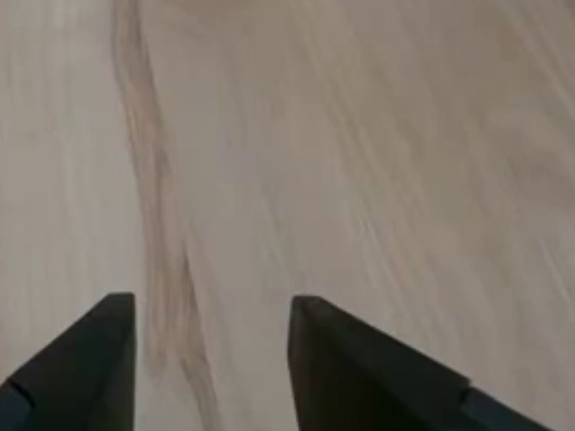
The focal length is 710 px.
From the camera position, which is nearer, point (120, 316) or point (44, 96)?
point (120, 316)

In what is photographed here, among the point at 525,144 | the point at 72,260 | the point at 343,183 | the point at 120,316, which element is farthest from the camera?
the point at 525,144

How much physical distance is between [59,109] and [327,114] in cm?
7.0

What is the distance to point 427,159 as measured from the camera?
19.1cm

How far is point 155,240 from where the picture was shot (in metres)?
0.158

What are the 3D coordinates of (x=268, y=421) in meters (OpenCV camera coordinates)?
(-0.004, 0.042, 0.146)

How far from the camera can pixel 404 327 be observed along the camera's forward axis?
0.165 metres

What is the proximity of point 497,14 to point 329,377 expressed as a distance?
0.168 metres

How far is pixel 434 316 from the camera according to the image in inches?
6.63

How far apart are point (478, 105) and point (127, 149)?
0.321ft

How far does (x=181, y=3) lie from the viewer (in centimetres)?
19.6

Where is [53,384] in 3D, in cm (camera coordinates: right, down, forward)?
(-2.4, 1.8, 7.1)

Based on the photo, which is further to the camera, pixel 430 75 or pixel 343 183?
pixel 430 75

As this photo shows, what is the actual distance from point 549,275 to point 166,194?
0.306 feet

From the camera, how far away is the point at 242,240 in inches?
6.48

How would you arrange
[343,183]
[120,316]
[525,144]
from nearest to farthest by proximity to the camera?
[120,316], [343,183], [525,144]

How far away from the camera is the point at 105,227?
0.513ft

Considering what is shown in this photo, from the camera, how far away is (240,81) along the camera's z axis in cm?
18.7

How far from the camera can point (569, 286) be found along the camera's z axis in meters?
0.183

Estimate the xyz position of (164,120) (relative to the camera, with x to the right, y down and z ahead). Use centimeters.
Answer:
(-3.1, -2.4, 17.5)

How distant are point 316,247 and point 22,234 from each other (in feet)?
0.222

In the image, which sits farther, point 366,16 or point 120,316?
point 366,16

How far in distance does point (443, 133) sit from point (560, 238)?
3.8cm
